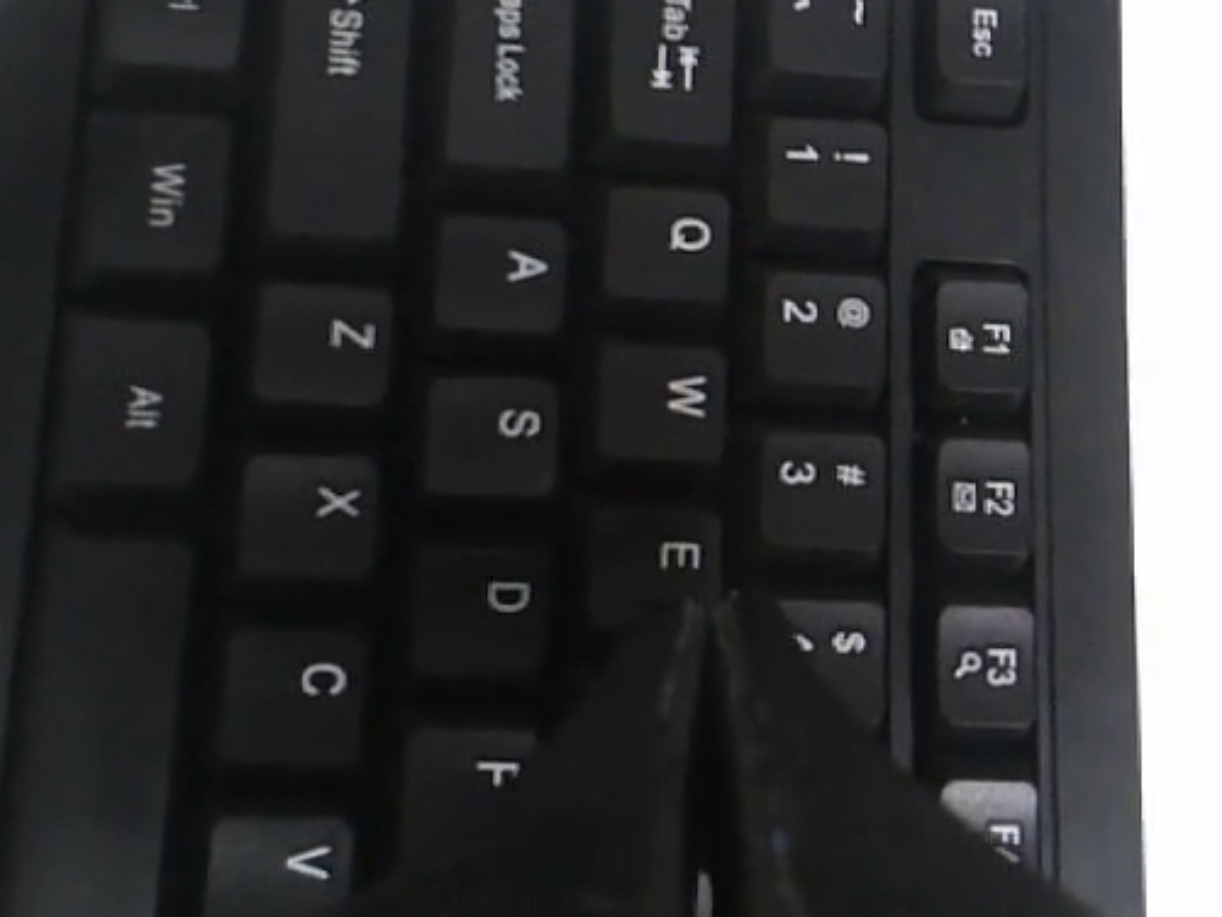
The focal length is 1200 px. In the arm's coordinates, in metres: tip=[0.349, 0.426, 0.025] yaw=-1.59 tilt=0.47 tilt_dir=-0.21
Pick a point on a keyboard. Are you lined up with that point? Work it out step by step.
Keyboard: at (352, 359)
Spot straight below the gripper: (692, 727)
Offset right in the picture ≈ -0.038 m
Offset up in the picture ≈ 0.039 m
Picture right, in the arm's axes = (cos(yaw), sin(yaw)) = (cos(-1.59), sin(-1.59)) = (-0.019, -1.000)
Picture up, in the arm's axes = (-sin(yaw), cos(yaw)) = (1.000, -0.019)
Move = offset right × picture right + offset up × picture up = -0.038 × (-0.019, -1.000) + 0.039 × (1.000, -0.019) = (0.040, 0.037) m
Target = tip + move = (0.349, 0.426) + (0.040, 0.037) = (0.389, 0.463) m
Length of the move = √(0.040² + 0.037²) = 0.054 m
Lined up (within 0.02 m)? 0.054 ≥ 0.02, so no
